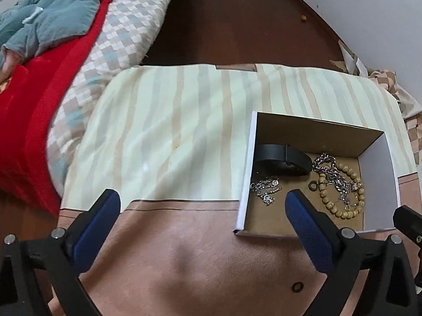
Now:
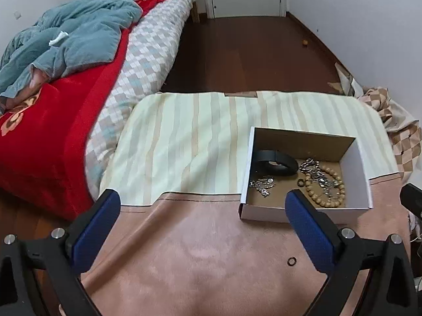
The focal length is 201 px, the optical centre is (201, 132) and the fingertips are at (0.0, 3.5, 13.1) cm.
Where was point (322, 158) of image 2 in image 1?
[339, 153]
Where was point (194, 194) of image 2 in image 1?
[175, 200]
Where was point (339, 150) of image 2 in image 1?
[361, 145]
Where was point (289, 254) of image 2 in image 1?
[294, 278]
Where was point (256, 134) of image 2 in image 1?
[259, 122]
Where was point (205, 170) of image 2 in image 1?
[189, 167]
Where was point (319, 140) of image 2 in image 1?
[339, 131]
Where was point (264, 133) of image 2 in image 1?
[270, 120]
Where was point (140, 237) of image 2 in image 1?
[108, 256]
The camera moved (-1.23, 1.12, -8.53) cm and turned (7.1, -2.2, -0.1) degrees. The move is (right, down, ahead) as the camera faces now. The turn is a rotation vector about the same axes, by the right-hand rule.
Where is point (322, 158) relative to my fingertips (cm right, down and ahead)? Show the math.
In image 1: (339, 153)
Lens distortion: too large to triangulate
Depth by eye: about 29.8 cm
Right of the camera: about 20.6 cm
Down from the camera: about 4.5 cm
Offset = (right, down, depth) - fingertips = (20.6, 4.5, 29.8) - (0.0, 3.5, 13.1) = (20.6, 1.0, 16.7) cm
Between the fingers? no
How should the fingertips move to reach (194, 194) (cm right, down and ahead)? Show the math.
In image 1: (175, 200)
Lens distortion: small
Corrected for the turn = (175, 200) rotated by (-7.1, 2.2, 0.1) degrees = (182, 229)
Parallax in y = 229 - 194 = 35 px
Pixels from centre = 229 - 132 = 97 px
Depth = (focal length * move down - pixels from centre * move ahead) / parallax = (201 * 1.12 - 97 * (-8.53)) / 35 = (225.12 - (-827.41)) / 35 = 1052.53 / 35 = 30.1 cm
Right of the camera: about -1.1 cm
Down from the camera: about 9.6 cm
Offset = (right, down, depth) - fingertips = (-1.1, 9.6, 30.1) - (0.0, 3.5, 13.1) = (-1.1, 6.1, 17.0) cm
Between the fingers? no
